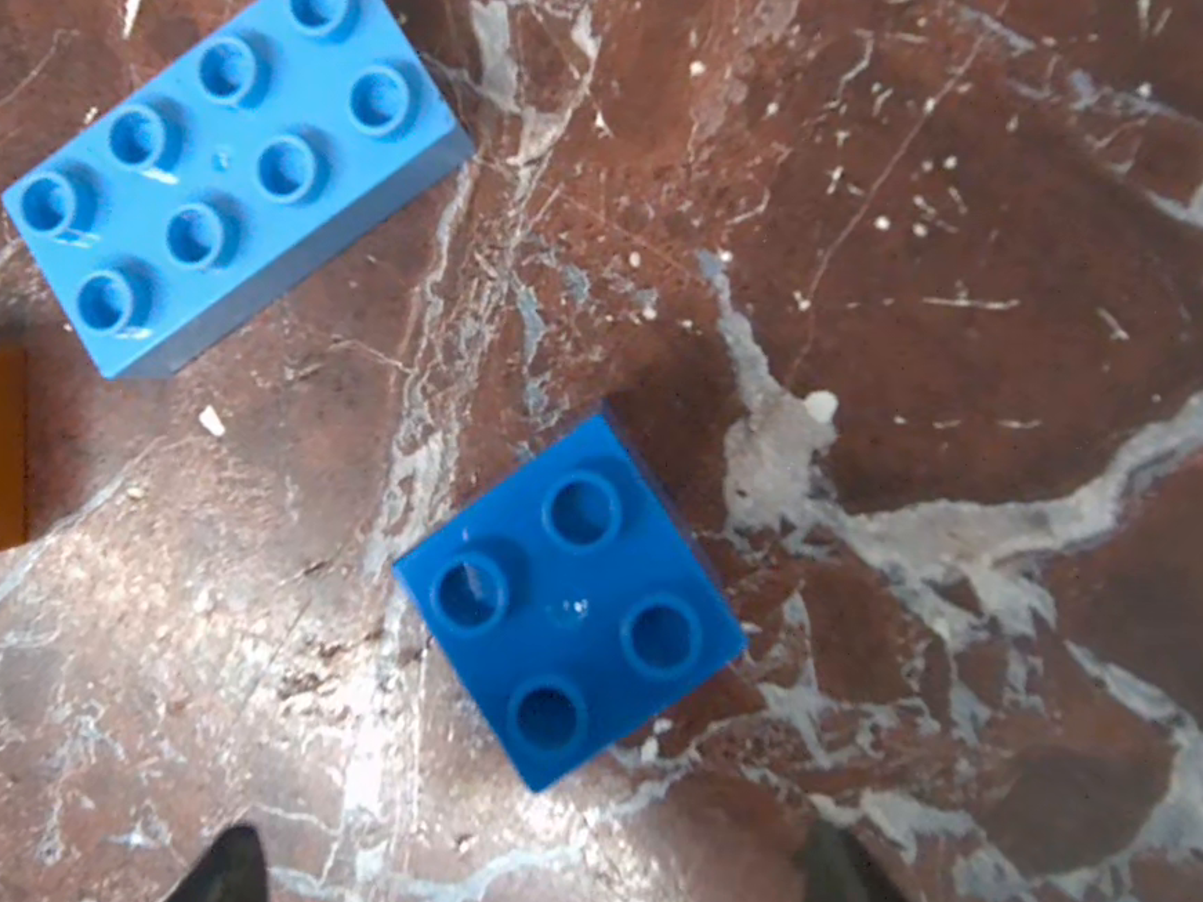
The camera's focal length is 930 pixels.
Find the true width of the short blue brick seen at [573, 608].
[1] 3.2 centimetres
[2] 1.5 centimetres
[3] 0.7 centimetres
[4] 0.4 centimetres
1
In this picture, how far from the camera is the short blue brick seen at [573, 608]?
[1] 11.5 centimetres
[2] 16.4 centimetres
1
